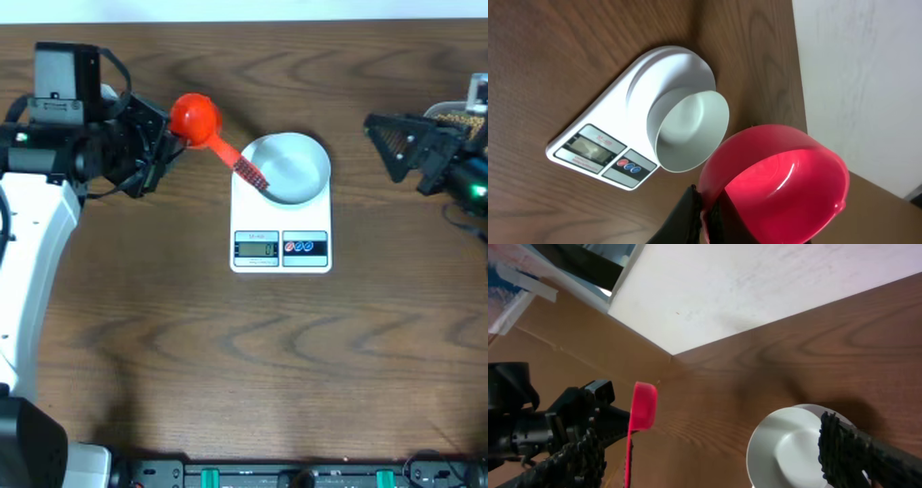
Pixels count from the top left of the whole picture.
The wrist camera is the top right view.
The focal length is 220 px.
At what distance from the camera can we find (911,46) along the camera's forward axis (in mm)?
345

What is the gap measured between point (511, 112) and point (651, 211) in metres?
0.306

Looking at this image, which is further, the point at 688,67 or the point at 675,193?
the point at 675,193

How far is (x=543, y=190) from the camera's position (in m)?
0.274

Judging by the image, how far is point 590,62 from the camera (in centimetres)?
24.3

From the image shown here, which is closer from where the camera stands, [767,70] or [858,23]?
[858,23]

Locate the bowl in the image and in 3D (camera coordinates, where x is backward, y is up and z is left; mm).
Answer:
(690,132), at (-344, -16, 24)

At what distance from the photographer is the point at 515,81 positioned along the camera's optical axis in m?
0.207

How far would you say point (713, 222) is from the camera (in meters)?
0.076

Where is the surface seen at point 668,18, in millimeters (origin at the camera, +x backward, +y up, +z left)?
(-280, 132, 49)

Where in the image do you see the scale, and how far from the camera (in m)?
(596, 149), 0.275 m

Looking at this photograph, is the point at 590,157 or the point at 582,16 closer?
the point at 582,16

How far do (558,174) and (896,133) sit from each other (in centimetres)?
70.0

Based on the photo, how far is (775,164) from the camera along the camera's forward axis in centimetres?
11.6

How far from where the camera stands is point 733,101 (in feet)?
1.487

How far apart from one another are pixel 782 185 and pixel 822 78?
0.517 metres

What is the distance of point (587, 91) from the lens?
255 mm

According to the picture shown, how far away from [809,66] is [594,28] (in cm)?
49.5

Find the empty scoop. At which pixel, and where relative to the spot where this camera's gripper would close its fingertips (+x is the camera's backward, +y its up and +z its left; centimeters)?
[780,183], offset (-2.9, -0.1, -4.2)

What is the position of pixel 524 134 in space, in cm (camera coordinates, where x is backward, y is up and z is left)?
(-23.2, -1.3, 19.4)
